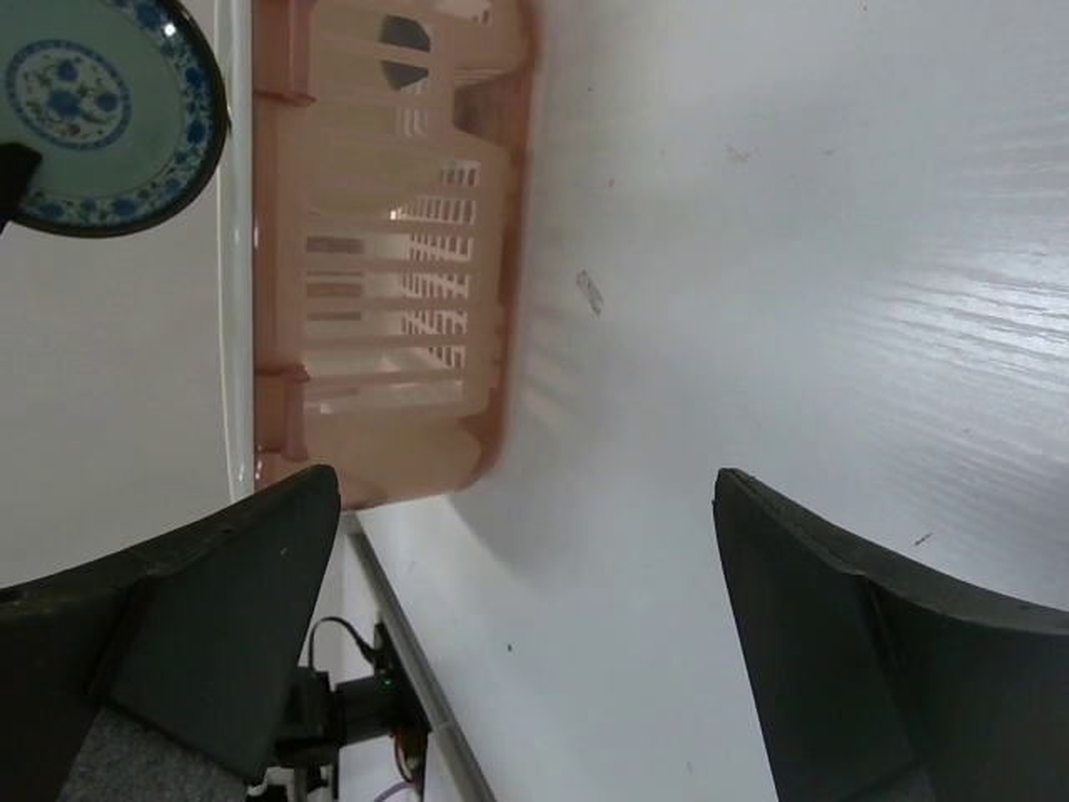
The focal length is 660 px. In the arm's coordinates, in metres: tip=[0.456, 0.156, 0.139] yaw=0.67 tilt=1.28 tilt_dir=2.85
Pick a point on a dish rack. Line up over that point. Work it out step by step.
Dish rack: at (379, 201)
Spot straight below the gripper: (865, 465)
Gap right in the picture ≈ -0.218 m
Gap up in the picture ≈ 0.132 m
Picture right, in the arm's axes = (cos(yaw), sin(yaw)) = (cos(0.67), sin(0.67)) = (0.784, 0.621)
Picture up, in the arm's axes = (-sin(yaw), cos(yaw)) = (-0.621, 0.784)
Move = gap right · picture right + gap up · picture up = -0.218 · (0.784, 0.621) + 0.132 · (-0.621, 0.784) = (-0.253, -0.032) m
Target = tip + move = (0.456, 0.156) + (-0.253, -0.032) = (0.203, 0.124) m
Distance to move = √((-0.253)² + (-0.032)²) = 0.255 m
Already lined up (within 0.02 m)? 0.255 ≥ 0.02, so no
